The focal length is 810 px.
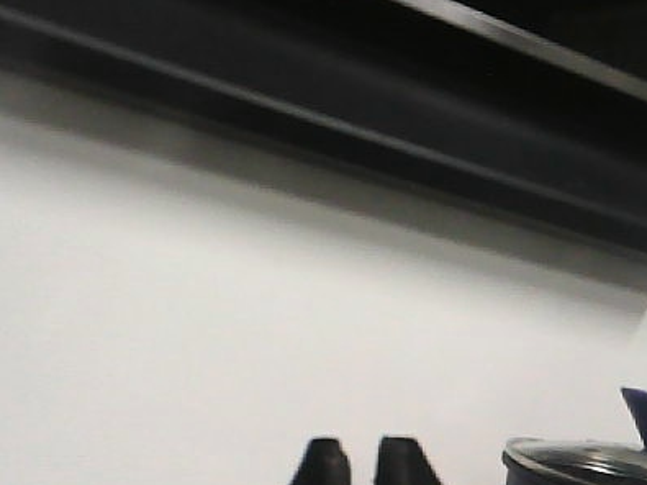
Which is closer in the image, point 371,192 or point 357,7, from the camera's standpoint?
point 357,7

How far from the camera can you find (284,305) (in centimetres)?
61.7

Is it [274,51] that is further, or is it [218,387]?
[218,387]

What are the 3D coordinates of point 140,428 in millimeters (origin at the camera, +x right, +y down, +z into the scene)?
(-131, 133, 585)

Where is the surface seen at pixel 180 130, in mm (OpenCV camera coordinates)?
(-102, -81, 592)

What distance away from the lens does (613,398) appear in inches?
28.31

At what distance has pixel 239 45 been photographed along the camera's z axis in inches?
21.81

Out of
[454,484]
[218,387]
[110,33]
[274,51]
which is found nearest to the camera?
[110,33]

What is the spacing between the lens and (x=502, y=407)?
68.2 cm

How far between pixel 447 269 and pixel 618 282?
0.17m

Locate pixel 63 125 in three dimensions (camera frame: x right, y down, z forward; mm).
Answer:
(-177, -79, 566)

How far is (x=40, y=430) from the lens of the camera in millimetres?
564

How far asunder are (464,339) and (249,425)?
0.19m

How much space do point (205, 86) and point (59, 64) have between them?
85mm

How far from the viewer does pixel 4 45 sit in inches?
18.70

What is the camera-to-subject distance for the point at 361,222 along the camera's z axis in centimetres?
63.7

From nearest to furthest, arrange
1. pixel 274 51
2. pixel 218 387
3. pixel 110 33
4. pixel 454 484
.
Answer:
pixel 110 33 → pixel 274 51 → pixel 218 387 → pixel 454 484

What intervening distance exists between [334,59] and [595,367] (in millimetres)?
363

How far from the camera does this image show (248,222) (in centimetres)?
60.8

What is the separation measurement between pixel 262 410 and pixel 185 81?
9.96 inches

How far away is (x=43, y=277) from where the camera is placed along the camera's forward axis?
56.3 cm

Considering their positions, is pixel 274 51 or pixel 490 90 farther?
pixel 490 90

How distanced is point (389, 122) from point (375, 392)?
0.705 ft
